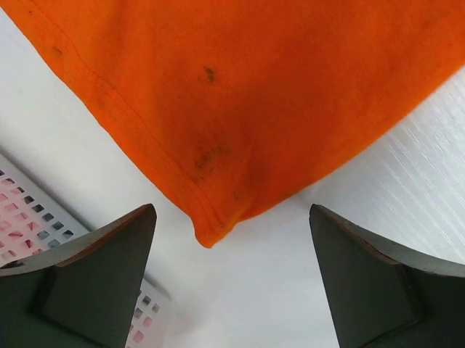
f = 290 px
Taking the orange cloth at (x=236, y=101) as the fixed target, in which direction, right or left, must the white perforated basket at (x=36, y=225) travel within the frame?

right

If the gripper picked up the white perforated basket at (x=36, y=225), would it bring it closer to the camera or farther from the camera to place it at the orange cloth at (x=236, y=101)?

closer

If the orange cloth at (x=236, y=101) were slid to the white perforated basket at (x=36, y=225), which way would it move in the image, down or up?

down

